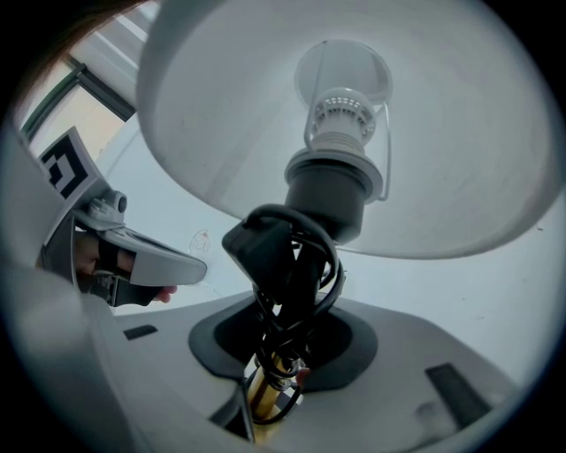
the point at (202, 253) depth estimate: 943 mm.
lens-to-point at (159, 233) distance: 765 mm.
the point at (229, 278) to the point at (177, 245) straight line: 476 mm.
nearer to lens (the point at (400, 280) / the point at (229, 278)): The point at (400, 280).
